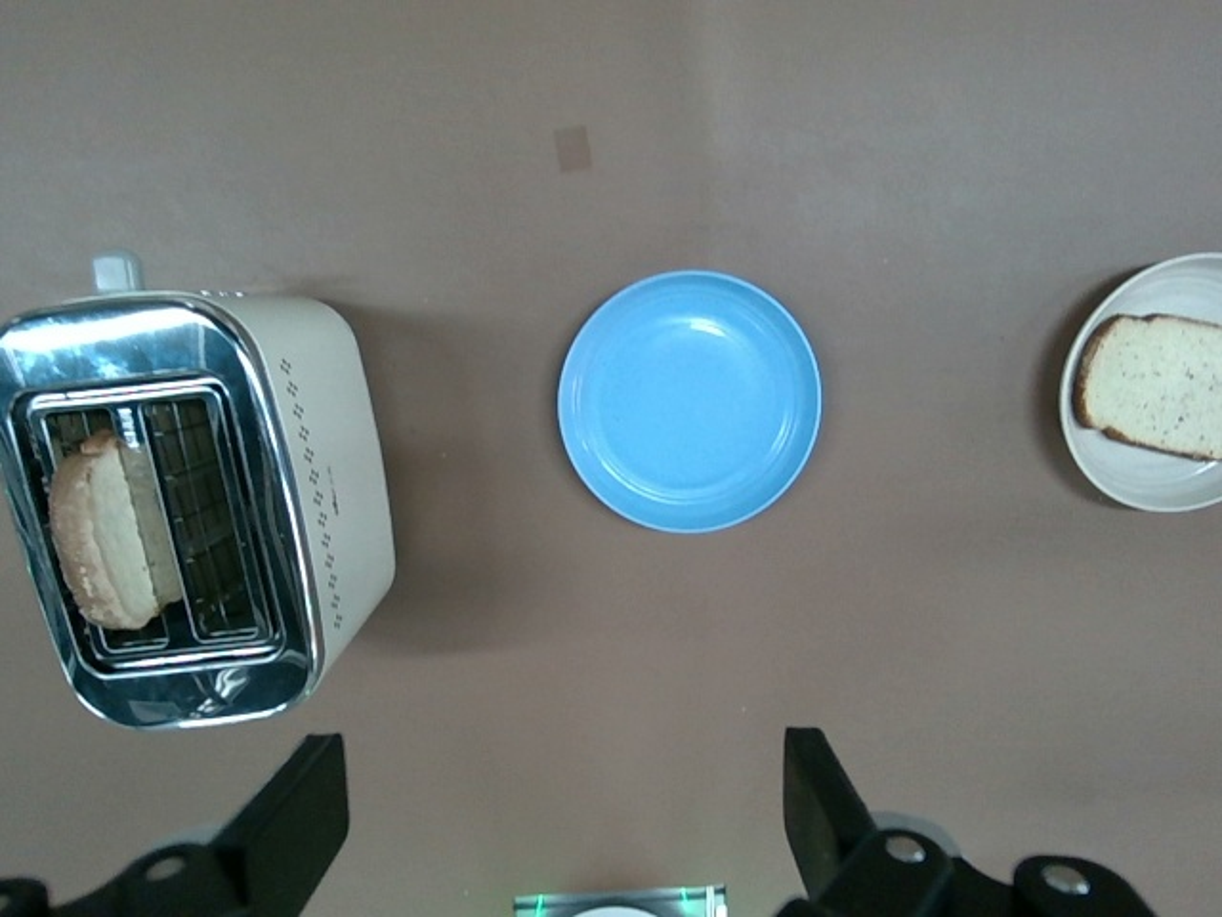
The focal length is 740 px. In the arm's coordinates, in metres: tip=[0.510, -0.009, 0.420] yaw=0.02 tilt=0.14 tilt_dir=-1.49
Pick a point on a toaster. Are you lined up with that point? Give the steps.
Toaster: pixel (239, 392)
Where the gripper would land: (598, 424)
Gap right in the picture: about -0.187 m
Gap up in the picture: about 0.051 m
Picture right, in the arm's axes = (cos(yaw), sin(yaw)) = (cos(0.02), sin(0.02)) = (1.000, 0.020)
Picture up, in the arm's axes = (-sin(yaw), cos(yaw)) = (-0.020, 1.000)
Move = gap right * picture right + gap up * picture up = -0.187 * (1.000, 0.020) + 0.051 * (-0.020, 1.000) = (-0.188, 0.047) m
Goal = tip + move = (0.510, -0.009) + (-0.188, 0.047) = (0.322, 0.038) m
Length of the move = sqrt((-0.188)^2 + 0.047^2) = 0.194 m
Lined up (within 0.02 m)? 0.194 >= 0.02, so no
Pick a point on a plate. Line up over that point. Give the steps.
Plate: pixel (690, 405)
Where the gripper would land: (598, 424)
Gap right in the picture: about 0.070 m
Gap up in the picture: about 0.012 m
Picture right, in the arm's axes = (cos(yaw), sin(yaw)) = (cos(0.02), sin(0.02)) = (1.000, 0.020)
Picture up, in the arm's axes = (-sin(yaw), cos(yaw)) = (-0.020, 1.000)
Move = gap right * picture right + gap up * picture up = 0.070 * (1.000, 0.020) + 0.012 * (-0.020, 1.000) = (0.070, 0.013) m
Goal = tip + move = (0.510, -0.009) + (0.070, 0.013) = (0.580, 0.004) m
Length of the move = sqrt(0.070^2 + 0.013^2) = 0.071 m
Lined up before moving (within 0.02 m)? 0.071 >= 0.02, so no
